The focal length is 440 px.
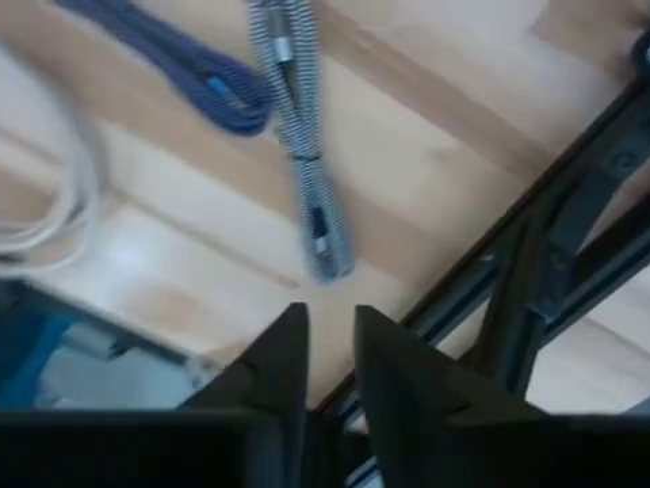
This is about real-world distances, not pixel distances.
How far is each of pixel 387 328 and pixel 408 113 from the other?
0.584 feet

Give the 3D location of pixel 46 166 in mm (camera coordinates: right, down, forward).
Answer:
(-166, -47, 253)

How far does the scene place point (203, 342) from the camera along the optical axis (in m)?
0.336

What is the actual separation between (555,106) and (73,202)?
283 mm

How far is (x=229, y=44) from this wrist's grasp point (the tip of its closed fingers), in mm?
171

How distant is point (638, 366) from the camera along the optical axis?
0.348m

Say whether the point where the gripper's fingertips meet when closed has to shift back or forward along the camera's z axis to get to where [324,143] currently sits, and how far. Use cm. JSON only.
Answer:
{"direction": "forward", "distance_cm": 14.1}

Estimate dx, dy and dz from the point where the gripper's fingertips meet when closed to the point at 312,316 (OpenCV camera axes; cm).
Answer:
(-1.2, 3.3, 21.2)

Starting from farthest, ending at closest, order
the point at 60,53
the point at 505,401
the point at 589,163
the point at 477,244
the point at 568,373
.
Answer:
the point at 568,373, the point at 477,244, the point at 589,163, the point at 60,53, the point at 505,401

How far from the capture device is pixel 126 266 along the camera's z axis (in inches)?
11.63

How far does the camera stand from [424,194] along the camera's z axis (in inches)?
10.60

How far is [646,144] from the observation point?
231 millimetres

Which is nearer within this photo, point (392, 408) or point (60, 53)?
point (392, 408)

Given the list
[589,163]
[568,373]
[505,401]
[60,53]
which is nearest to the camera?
[505,401]

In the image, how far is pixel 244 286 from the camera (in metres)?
0.306

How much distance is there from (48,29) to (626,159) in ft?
0.976

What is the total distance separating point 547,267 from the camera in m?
0.254

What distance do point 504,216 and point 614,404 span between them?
21.6 cm

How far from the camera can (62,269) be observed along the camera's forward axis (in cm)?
29.6

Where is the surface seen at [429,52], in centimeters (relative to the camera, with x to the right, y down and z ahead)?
(5.2, -9.5, 22.6)

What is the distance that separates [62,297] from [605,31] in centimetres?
36.4

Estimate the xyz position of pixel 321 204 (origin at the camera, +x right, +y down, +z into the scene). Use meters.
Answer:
(-0.003, -0.024, 0.266)

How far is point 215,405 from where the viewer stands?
59 mm

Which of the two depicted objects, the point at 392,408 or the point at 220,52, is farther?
the point at 220,52

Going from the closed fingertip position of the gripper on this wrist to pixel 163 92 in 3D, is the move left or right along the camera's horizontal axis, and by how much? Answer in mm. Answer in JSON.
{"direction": "left", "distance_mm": 89}

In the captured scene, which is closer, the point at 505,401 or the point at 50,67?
the point at 505,401

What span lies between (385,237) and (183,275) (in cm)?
13.8
